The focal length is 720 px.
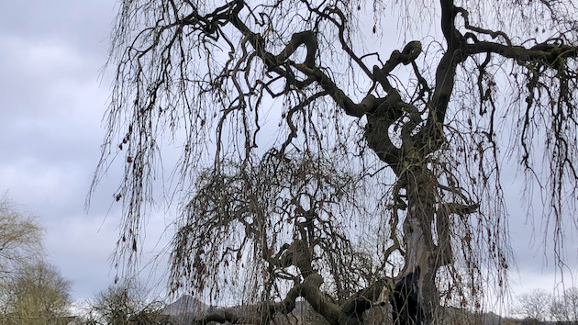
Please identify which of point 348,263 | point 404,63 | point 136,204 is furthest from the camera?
point 404,63

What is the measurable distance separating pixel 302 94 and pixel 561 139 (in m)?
2.66

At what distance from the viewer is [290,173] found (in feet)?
23.3

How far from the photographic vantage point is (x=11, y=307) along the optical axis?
734 inches

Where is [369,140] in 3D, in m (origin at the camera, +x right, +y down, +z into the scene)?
(0.85, -0.22, 7.82)

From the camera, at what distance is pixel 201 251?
22.5 ft

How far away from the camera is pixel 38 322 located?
18.3 m

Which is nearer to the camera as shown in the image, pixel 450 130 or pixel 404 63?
pixel 450 130

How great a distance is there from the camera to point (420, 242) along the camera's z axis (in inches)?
287

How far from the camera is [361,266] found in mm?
7476

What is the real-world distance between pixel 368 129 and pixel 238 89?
1722mm

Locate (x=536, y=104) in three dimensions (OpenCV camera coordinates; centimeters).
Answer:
(221, -51, 673)

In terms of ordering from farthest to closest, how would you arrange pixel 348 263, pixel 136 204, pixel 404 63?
pixel 404 63, pixel 348 263, pixel 136 204

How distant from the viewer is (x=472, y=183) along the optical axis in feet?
20.1

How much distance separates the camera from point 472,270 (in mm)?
6132

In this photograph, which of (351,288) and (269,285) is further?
(351,288)

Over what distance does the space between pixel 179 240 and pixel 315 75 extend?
7.72ft

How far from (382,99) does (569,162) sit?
8.78 ft

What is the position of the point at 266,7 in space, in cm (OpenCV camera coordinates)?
(-26, -170, 802)

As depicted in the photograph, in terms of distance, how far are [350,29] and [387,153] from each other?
144 centimetres

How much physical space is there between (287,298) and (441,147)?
7.21 feet

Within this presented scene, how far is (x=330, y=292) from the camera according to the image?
26.2 ft
